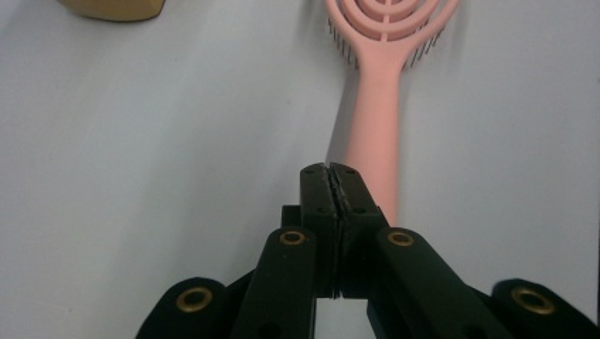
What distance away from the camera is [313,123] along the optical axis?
17.8 cm

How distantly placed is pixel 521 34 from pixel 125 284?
0.27 m

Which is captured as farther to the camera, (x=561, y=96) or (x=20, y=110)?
(x=20, y=110)

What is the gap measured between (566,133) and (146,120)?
241mm

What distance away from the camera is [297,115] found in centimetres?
18.0

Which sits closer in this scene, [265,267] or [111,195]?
[265,267]

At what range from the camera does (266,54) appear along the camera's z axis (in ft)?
0.63

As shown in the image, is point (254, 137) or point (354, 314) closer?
point (354, 314)

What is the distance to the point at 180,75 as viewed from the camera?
0.636 ft

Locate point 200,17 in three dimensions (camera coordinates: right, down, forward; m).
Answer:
(-0.066, -0.102, 0.205)

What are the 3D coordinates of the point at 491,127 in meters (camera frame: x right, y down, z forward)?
(0.108, -0.023, 0.169)

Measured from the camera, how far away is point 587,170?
6.27 inches

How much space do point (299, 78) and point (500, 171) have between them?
12.4cm

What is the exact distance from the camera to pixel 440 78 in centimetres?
18.0

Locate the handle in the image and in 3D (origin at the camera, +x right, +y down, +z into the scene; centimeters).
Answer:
[372,133], at (3.6, -1.7, 14.7)

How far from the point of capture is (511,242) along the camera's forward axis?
0.501 feet

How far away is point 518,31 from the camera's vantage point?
18.4 centimetres

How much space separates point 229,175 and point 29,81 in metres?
0.16
